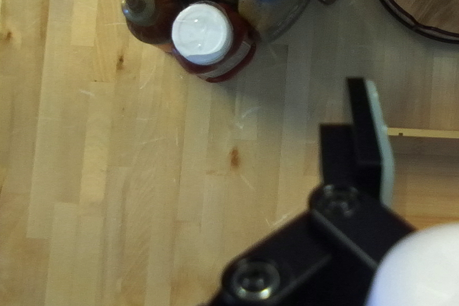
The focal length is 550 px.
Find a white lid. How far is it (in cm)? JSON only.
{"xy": [201, 28], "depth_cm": 49.4}
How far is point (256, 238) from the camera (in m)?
0.632
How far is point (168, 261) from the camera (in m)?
0.631
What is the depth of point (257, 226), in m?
0.633
